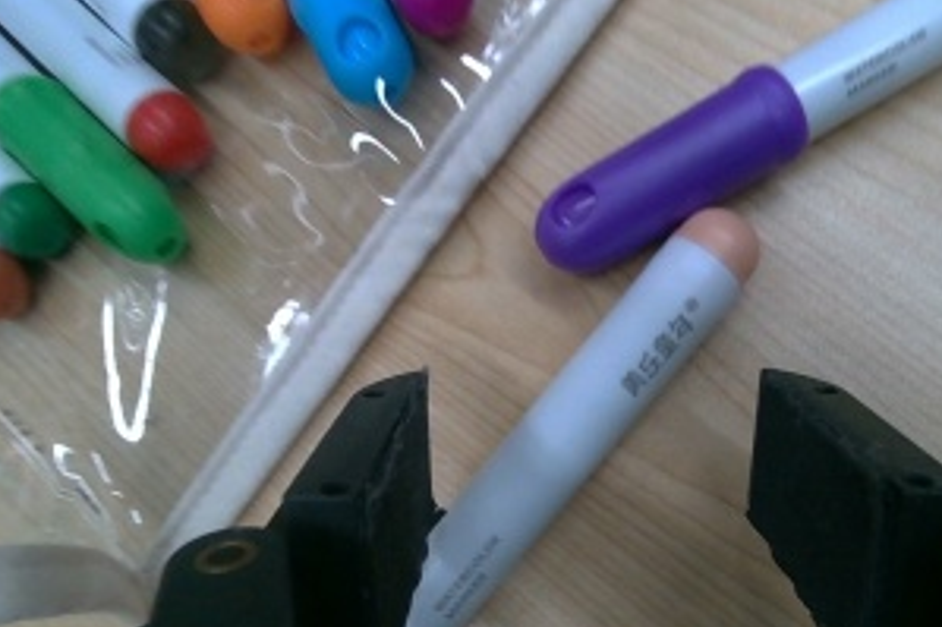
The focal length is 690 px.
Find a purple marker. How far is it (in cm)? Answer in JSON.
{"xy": [751, 127], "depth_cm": 11.0}
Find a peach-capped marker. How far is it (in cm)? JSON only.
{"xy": [675, 300], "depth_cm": 10.9}
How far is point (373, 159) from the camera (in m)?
0.135
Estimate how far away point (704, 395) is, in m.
0.119
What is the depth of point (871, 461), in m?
0.069
